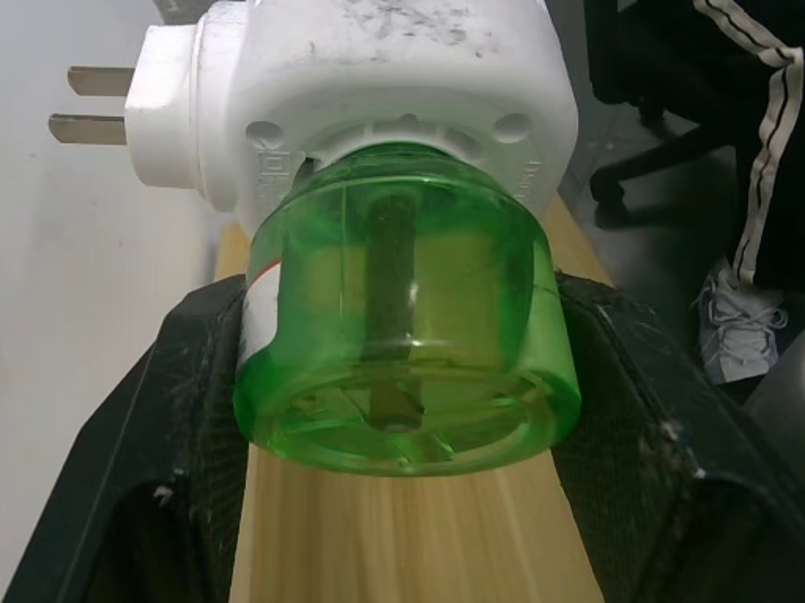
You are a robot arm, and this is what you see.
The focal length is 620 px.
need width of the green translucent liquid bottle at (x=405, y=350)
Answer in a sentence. Measured across, the green translucent liquid bottle at (x=405, y=350) comes to 37 mm.
